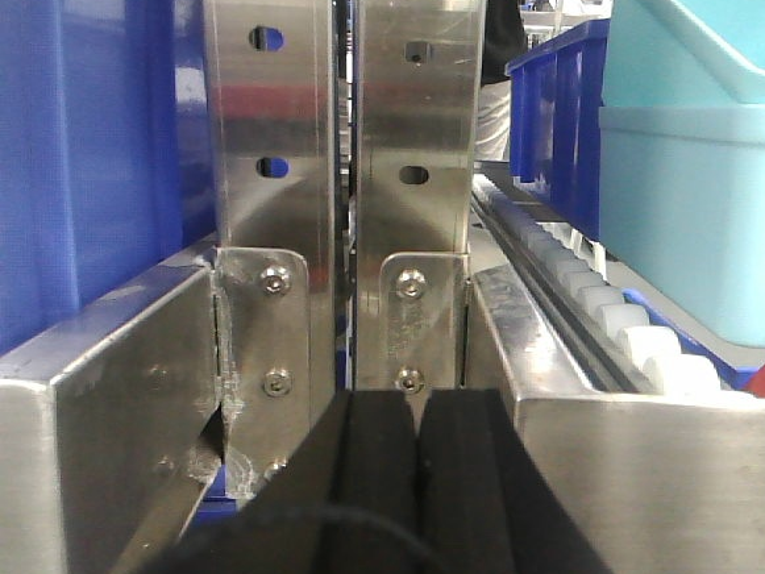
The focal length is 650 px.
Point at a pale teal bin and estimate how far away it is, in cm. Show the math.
Location: (720, 199)
Opposite edges: (721, 107), (721, 336)
Span in pixels = 336 - 107 = 229 px
True span ~ 10.0 cm
Depth = focal length * true span / span in pixels = 650 * 10.0 / 229 = 28.4 cm
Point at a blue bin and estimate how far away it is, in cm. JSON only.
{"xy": [557, 78], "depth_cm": 62.0}
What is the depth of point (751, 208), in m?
0.27
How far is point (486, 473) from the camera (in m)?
0.09
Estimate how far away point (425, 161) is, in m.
0.27
